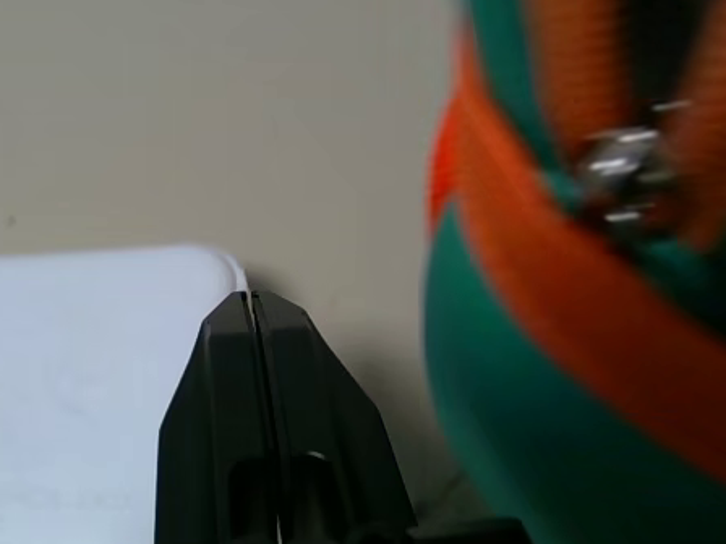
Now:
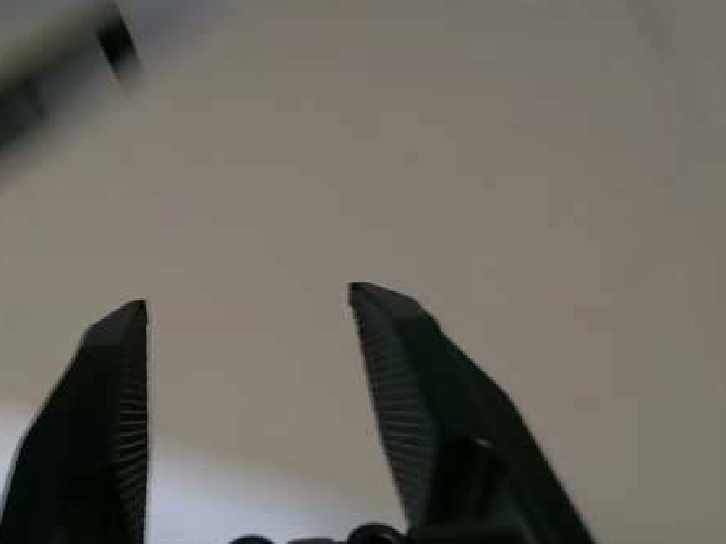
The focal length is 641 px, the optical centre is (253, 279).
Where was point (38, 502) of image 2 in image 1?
on the gripper
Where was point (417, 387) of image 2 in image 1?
on the gripper
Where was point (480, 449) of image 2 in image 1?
on the gripper
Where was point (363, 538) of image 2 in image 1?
on the gripper
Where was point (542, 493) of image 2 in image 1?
on the gripper
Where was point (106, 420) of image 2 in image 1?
on the gripper
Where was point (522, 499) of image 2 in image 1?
on the gripper
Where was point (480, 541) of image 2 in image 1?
on the gripper
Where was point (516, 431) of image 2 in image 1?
on the gripper
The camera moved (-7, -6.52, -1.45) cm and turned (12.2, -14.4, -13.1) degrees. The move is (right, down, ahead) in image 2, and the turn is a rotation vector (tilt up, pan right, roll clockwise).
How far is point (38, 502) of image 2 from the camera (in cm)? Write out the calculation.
Same point in image 1: it moves with the camera, so can't triangulate
Depth by eye ≈ 7.9 cm
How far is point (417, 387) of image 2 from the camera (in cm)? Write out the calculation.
Same point in image 1: it moves with the camera, so can't triangulate
Depth by eye ≈ 10.0 cm
